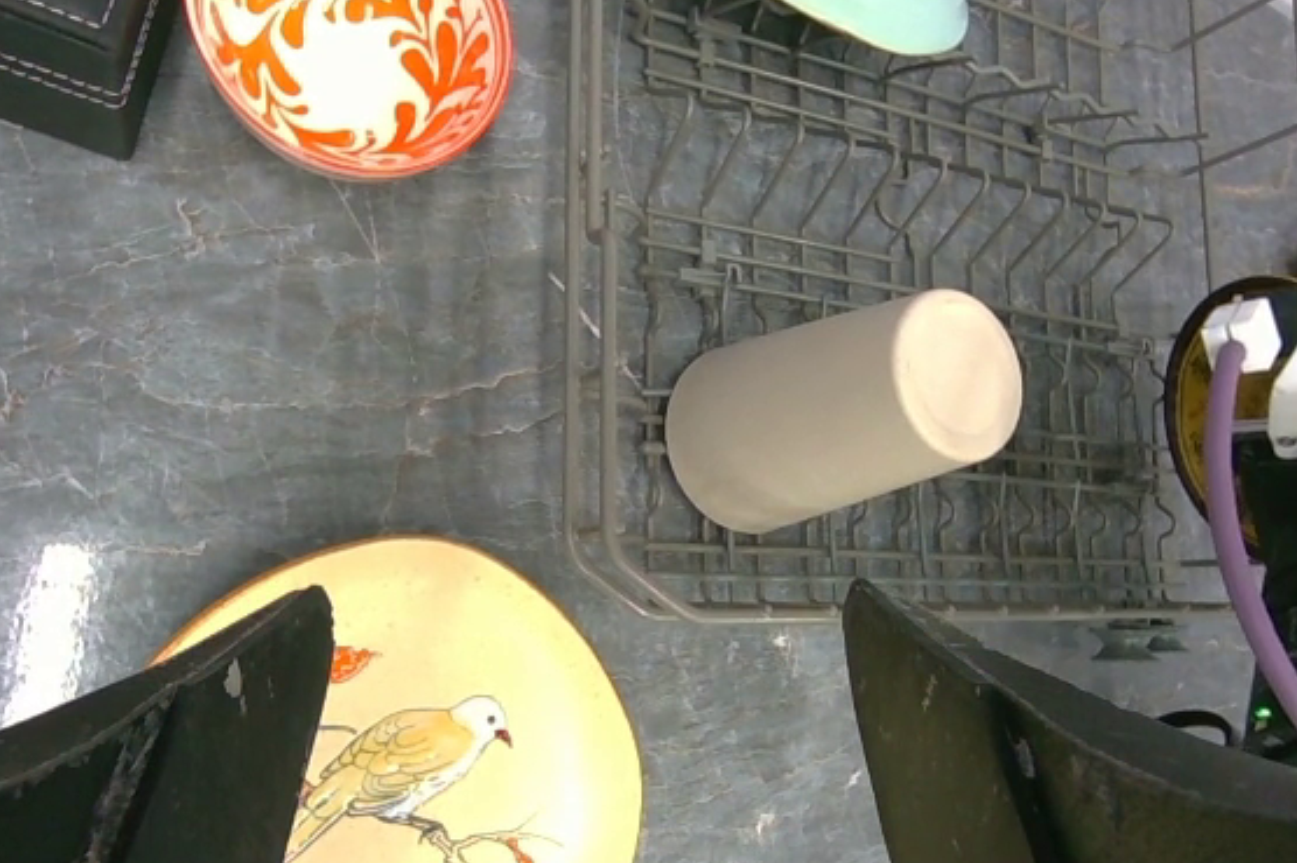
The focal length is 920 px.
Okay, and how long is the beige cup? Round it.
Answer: 0.15 meters
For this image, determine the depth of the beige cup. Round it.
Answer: 0.33 meters
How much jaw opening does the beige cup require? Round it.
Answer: 0.07 meters
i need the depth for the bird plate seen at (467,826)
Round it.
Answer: 0.36 meters
